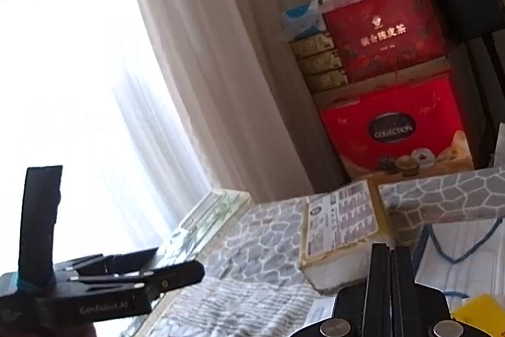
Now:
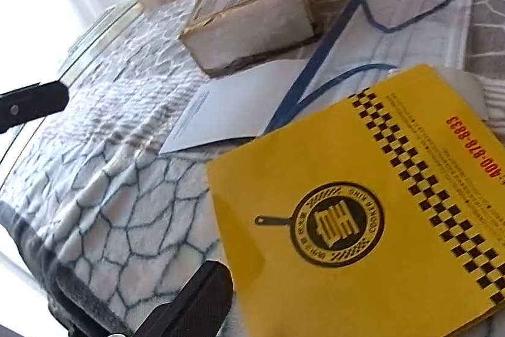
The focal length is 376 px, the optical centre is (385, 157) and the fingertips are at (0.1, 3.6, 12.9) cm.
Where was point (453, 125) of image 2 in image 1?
out of view
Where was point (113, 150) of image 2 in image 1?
out of view
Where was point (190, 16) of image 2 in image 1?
[301, 245]
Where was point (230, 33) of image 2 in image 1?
[338, 267]
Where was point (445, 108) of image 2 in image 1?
[500, 325]
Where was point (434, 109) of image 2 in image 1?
[493, 326]
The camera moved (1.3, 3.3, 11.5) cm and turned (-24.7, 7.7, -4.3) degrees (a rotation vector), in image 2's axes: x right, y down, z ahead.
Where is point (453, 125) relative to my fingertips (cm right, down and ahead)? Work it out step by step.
Same point in image 1: out of view, so can't triangulate
Depth ≈ 16.2 cm
Right of the camera = (x - centre x) * depth / focal length = (453 - 385) * 16.2 / 376 = 2.9 cm
Down from the camera = (y - centre y) * depth / focal length = (125 - 157) * 16.2 / 376 = -1.4 cm
Offset = (right, down, depth) - fingertips = (2.9, -1.4, 16.2) - (0.1, 3.6, 12.9) = (2.8, -5.0, 3.3) cm
Between the fingers? no
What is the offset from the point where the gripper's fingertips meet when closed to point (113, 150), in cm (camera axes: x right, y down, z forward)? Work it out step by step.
Same point in image 1: out of view, so can't triangulate
Depth ≈ 23.1 cm
Right of the camera ≈ -20.7 cm
Down from the camera ≈ -0.5 cm
Offset = (right, down, depth) - fingertips = (-20.7, -0.5, 23.1) - (0.1, 3.6, 12.9) = (-20.8, -4.1, 10.2) cm
Between the fingers? no
